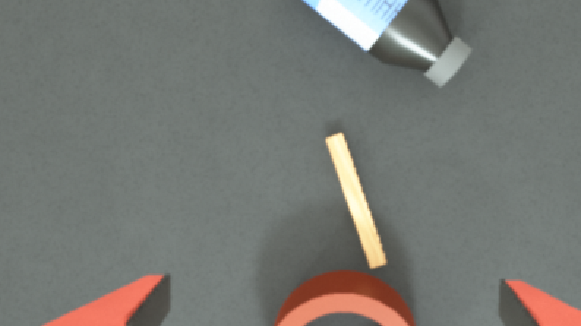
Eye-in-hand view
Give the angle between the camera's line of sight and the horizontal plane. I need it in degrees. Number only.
81
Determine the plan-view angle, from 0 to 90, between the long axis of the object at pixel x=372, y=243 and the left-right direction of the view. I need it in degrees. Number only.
71
